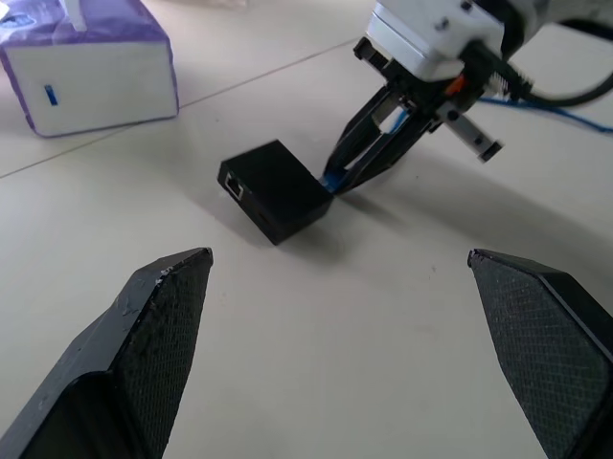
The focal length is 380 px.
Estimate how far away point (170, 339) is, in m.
0.073
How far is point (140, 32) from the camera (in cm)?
24.9
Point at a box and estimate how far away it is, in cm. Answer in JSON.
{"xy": [278, 190], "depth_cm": 22.9}
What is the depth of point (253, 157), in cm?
23.9
